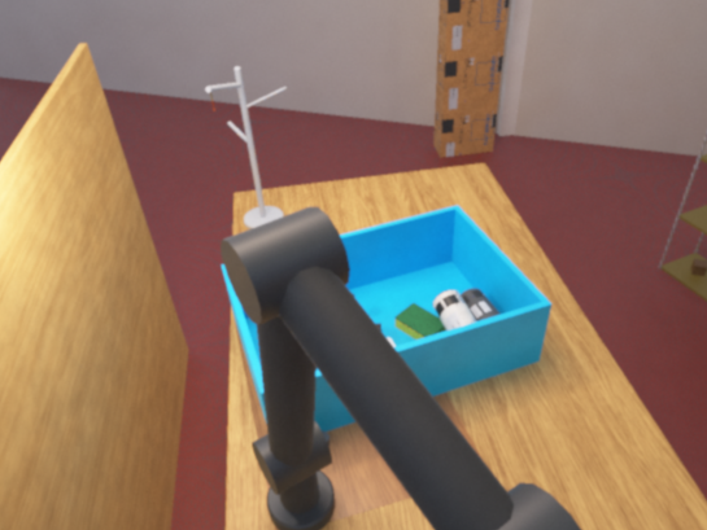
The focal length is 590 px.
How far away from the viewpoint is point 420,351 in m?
1.132

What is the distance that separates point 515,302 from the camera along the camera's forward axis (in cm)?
130.1

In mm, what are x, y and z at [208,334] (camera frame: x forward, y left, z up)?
(2393, 592, -286)

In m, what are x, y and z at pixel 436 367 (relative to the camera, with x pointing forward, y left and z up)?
(1.178, -0.166, -0.205)

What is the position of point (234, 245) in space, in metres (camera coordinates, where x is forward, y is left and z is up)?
(0.555, 0.112, 0.018)

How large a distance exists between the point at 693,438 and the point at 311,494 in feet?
4.914

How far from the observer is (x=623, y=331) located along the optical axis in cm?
229.6

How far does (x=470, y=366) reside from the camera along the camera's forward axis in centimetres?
121.5

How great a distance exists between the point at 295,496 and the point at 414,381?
1.785ft

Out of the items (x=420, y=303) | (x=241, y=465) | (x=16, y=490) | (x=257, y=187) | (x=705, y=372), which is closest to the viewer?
(x=16, y=490)

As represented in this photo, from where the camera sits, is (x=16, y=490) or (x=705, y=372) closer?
(x=16, y=490)

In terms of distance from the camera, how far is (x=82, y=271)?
1.334 meters

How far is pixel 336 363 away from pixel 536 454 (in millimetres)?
736

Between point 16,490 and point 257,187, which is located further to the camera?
point 257,187

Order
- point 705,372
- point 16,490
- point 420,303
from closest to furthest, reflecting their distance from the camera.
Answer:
point 16,490 < point 420,303 < point 705,372

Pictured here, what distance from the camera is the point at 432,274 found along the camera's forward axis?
5.053 feet

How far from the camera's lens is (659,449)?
1.111 metres

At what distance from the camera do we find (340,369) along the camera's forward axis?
0.531 meters

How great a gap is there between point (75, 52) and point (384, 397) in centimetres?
142.6

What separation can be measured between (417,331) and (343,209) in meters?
0.598

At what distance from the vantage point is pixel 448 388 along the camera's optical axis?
1234 millimetres

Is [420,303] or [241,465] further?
[420,303]

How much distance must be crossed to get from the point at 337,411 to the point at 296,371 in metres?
0.483
